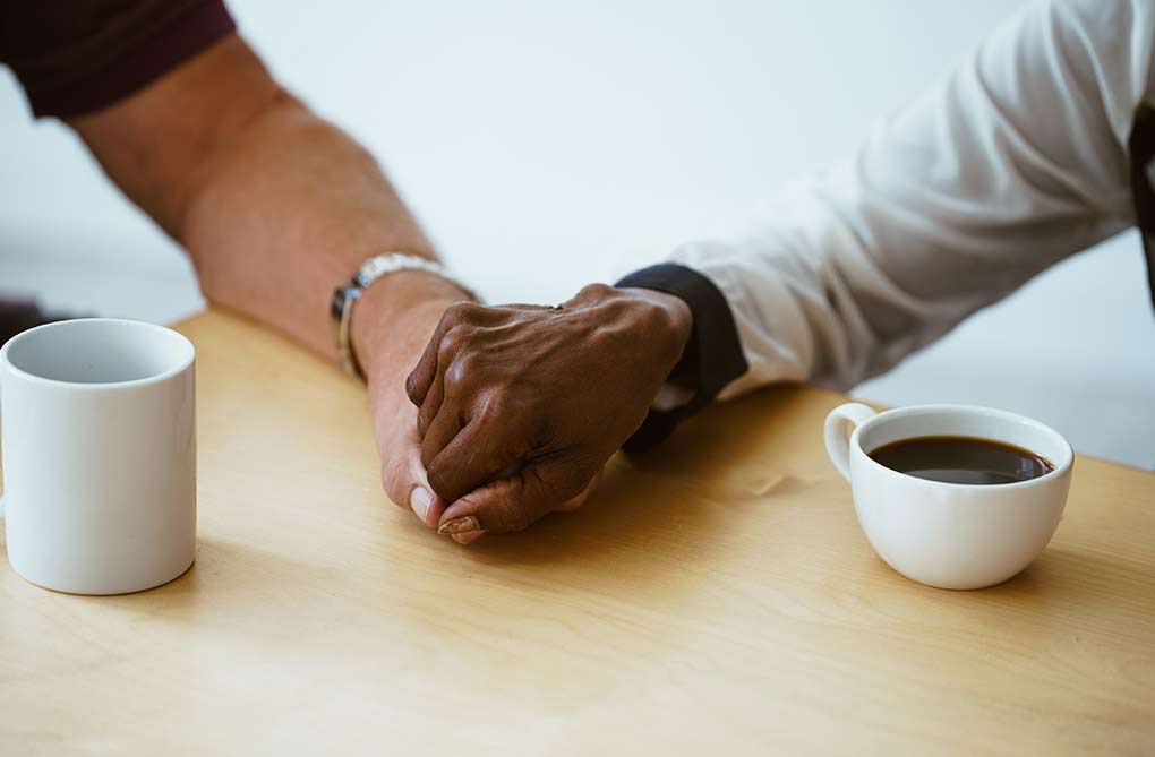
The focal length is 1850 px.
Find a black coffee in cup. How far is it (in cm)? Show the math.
Position in the image: (963, 459)
Opposite edges: (870, 453), (1052, 466)
Span in the image = sqrt((1052 - 870)^2 + (466 - 453)^2) = 182 px
Real span: about 8.1 cm
Depth = focal length * real span / span in the image = 1850 * 8.1 / 182 = 82.3 cm
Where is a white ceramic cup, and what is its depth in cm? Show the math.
Position in the image: (943, 509)
Opposite edges: (828, 454), (1054, 527)
Span in the image = sqrt((1054 - 828)^2 + (527 - 454)^2) = 237 px
Real span: about 10.1 cm
Depth = focal length * real span / span in the image = 1850 * 10.1 / 237 = 78.8 cm
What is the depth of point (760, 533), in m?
0.836
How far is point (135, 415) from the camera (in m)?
0.733
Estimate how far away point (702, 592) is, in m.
0.787
